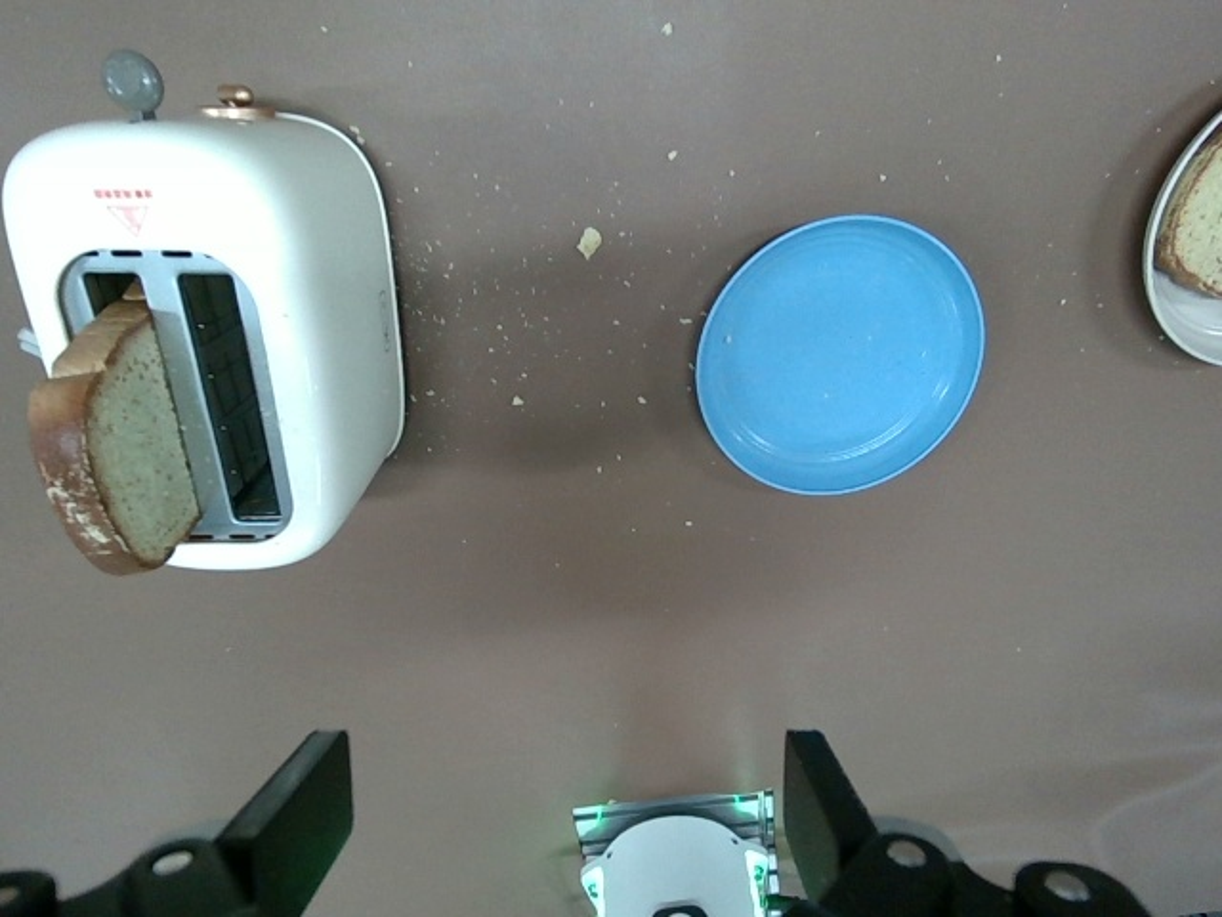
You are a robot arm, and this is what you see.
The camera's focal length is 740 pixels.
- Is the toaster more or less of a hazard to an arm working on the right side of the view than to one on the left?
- Less
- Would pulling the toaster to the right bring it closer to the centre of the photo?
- Yes
